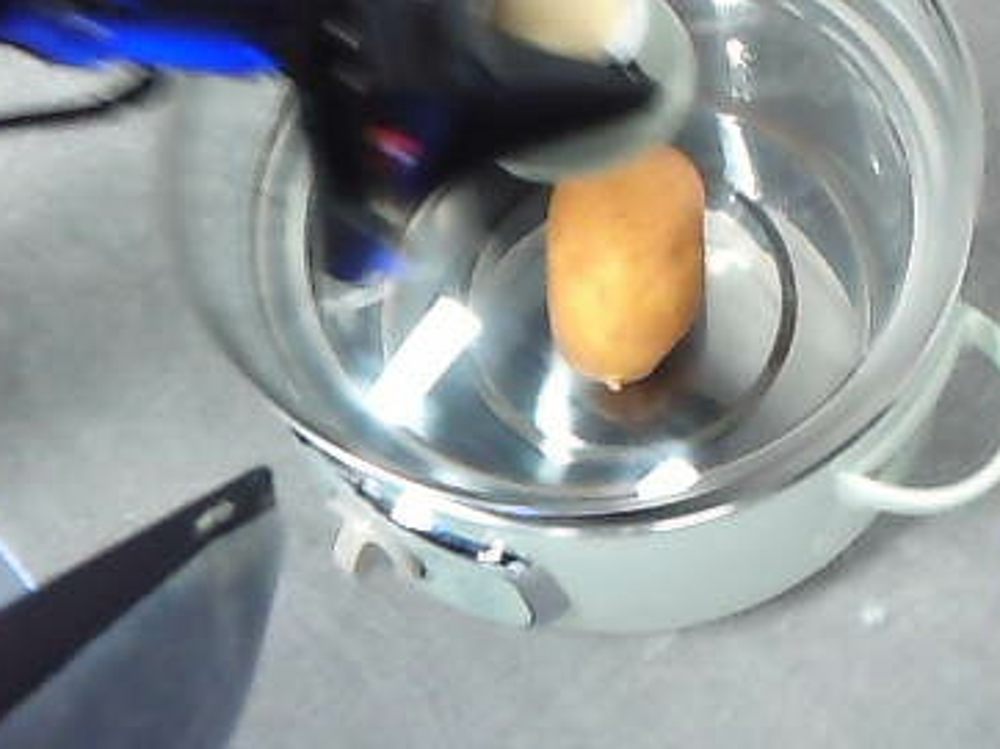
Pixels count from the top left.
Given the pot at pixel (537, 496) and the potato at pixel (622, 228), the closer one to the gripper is the pot.
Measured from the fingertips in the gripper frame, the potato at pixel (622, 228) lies 0.3 inches left, 2.9 inches down and 11.4 inches forward.
